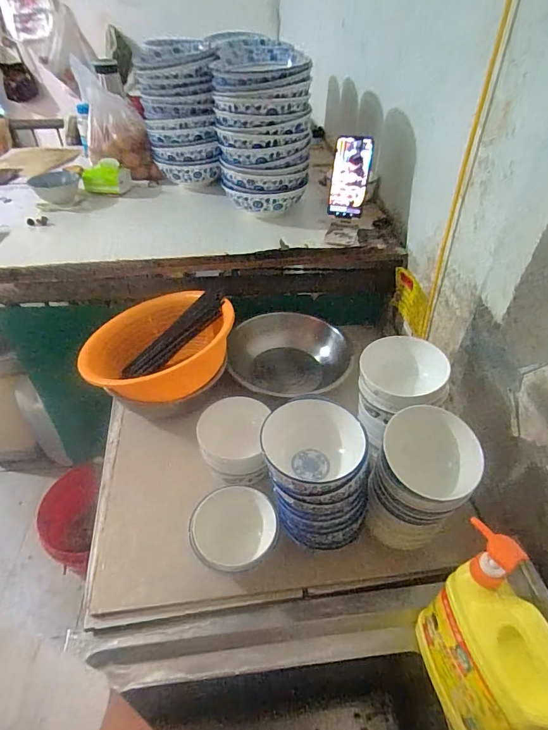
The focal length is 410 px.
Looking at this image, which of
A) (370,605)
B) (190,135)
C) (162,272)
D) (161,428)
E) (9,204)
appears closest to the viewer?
(370,605)

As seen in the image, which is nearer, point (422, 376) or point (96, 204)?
point (422, 376)

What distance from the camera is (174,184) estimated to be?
1.161 meters

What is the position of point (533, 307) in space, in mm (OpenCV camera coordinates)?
(337, -74, 534)

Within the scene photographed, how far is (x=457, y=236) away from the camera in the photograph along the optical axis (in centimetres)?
72.2

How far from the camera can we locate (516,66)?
1.810ft

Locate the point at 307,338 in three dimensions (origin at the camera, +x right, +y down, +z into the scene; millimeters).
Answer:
(77, -61, 951)

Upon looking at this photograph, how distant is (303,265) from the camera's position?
94.8 cm

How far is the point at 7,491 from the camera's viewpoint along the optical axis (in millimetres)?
1602

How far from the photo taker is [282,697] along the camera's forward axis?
68.2 centimetres

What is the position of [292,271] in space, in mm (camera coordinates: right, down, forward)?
(42, -221, 967)

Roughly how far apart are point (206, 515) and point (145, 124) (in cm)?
100.6

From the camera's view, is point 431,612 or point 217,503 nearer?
point 431,612

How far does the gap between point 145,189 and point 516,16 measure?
37.61 inches

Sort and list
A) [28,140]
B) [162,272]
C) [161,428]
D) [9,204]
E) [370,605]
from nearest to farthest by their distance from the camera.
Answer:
1. [370,605]
2. [161,428]
3. [162,272]
4. [9,204]
5. [28,140]

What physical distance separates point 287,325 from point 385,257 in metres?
0.266

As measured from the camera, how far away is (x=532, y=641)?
382 millimetres

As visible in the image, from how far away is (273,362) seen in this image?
955 mm

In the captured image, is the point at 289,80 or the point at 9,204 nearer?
the point at 289,80

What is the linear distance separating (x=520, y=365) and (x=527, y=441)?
4.03 inches

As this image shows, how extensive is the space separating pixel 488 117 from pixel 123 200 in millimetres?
877

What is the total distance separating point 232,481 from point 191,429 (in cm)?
16.6

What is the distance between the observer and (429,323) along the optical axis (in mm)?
819
